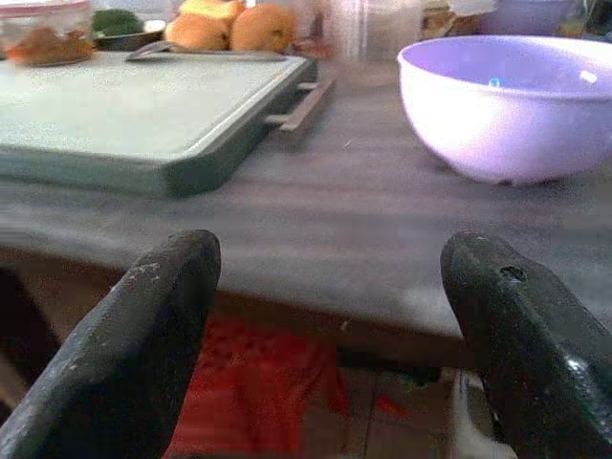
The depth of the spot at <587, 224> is 19.1 cm.
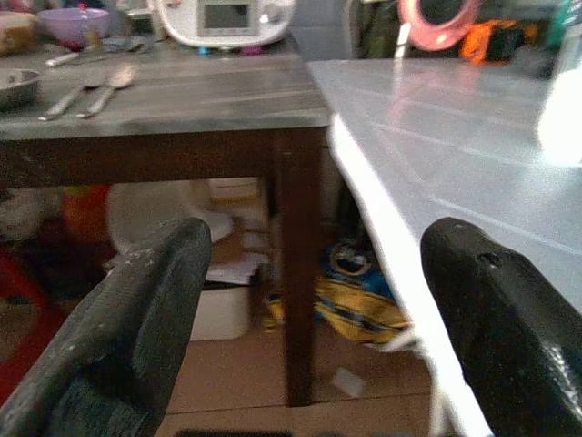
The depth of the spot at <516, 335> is 6.3 cm.
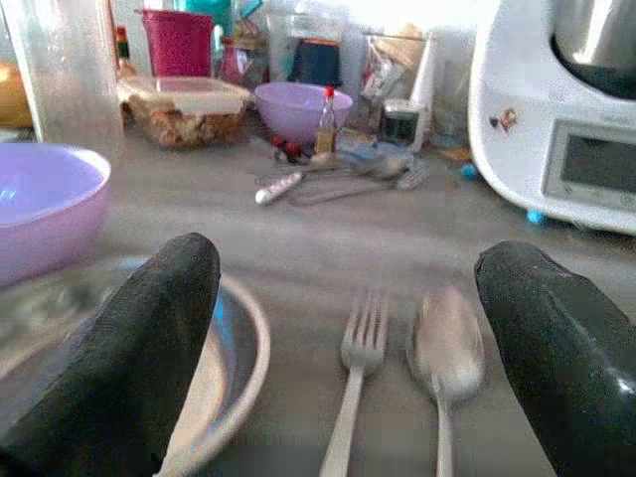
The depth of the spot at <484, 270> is 9.5 cm.
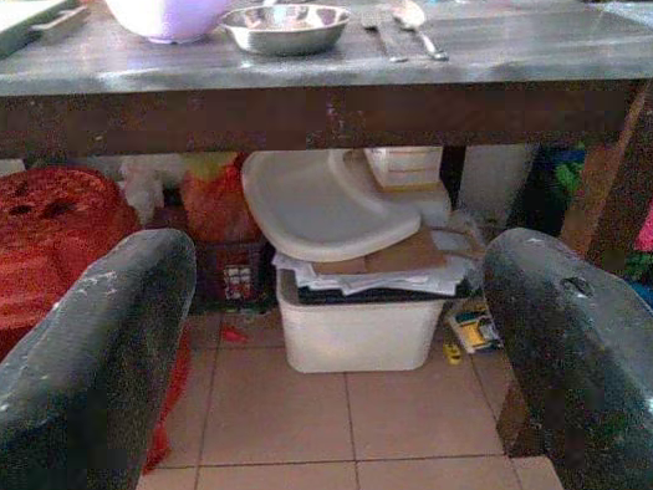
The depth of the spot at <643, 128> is 53.1 cm.
